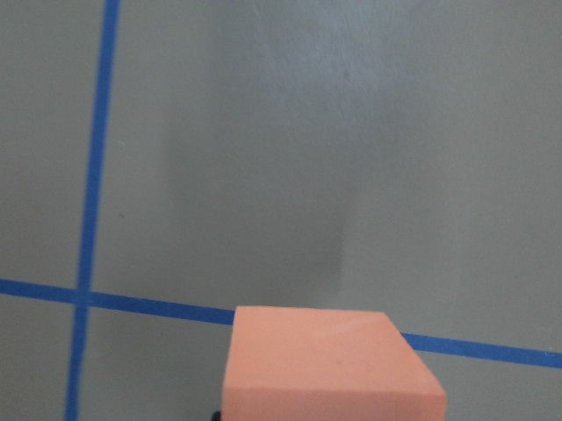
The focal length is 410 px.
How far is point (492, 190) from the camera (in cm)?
26.8
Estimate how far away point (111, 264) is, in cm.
27.6
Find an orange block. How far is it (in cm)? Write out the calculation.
Pixel: (303, 364)
Edge pixels: (227, 363), (423, 363)
Size in pixels = 423 − 227 = 196 px
Actual size ≈ 6.4 cm
Depth = focal length × actual size ÷ size in pixels = 410 × 6.4 ÷ 196 = 13.4 cm
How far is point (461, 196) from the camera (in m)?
0.27
